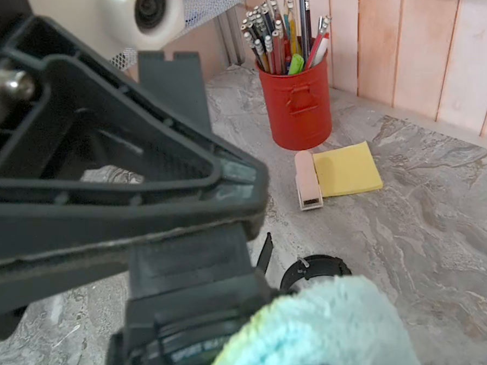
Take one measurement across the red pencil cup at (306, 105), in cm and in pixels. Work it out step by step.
Actual size: about 8.7 cm
Edge pixels: (267, 113), (329, 101)
Apparent size = sqrt((329 - 267)^2 + (113 - 101)^2) = 63 px
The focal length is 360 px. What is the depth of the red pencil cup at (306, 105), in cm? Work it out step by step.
Distance from the camera = focal length * actual size / apparent size = 360 * 8.7 / 63 = 49.7 cm
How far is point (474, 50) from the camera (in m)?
0.466
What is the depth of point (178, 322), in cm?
9.0
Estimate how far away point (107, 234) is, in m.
0.090
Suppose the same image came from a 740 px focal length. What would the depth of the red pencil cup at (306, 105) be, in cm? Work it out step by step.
Distance from the camera = focal length * actual size / apparent size = 740 * 8.7 / 63 = 102.2 cm
